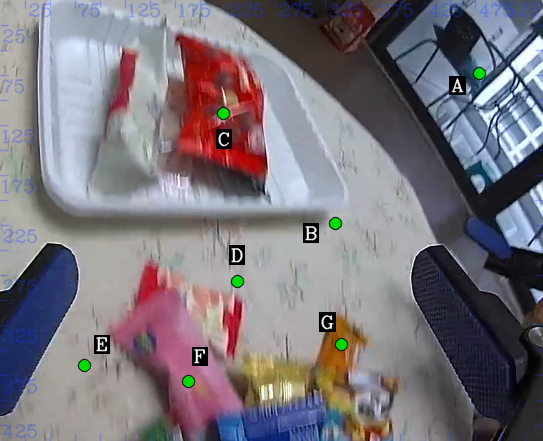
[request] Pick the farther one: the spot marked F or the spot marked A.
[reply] The spot marked A
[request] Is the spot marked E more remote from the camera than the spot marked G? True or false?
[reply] False
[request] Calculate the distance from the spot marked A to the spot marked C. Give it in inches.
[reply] 131.8 inches
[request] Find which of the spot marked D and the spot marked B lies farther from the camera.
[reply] The spot marked B
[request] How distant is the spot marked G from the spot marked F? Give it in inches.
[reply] 6.5 inches
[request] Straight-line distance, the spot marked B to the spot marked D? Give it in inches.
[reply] 6.8 inches
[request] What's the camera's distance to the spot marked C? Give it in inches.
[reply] 13.5 inches
